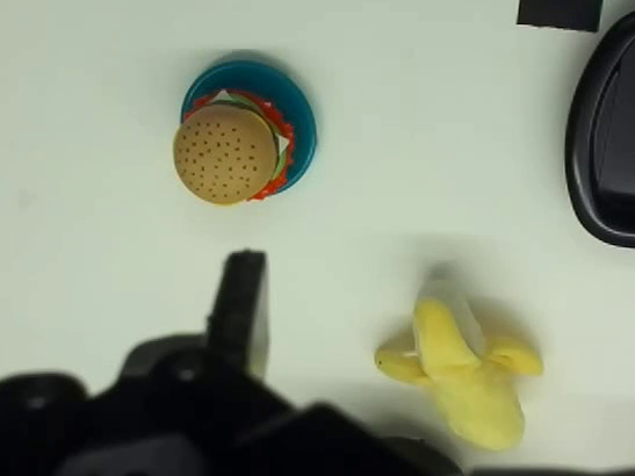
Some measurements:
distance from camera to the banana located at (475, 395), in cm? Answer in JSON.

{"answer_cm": 57.8}

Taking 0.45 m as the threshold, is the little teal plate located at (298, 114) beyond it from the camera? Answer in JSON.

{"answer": true}

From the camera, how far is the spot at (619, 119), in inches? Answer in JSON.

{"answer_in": 21.3}

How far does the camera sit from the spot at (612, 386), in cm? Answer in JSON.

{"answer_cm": 61.3}

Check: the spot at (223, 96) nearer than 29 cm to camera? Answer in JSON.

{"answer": false}

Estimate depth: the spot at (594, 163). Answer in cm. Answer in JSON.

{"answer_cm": 54.8}

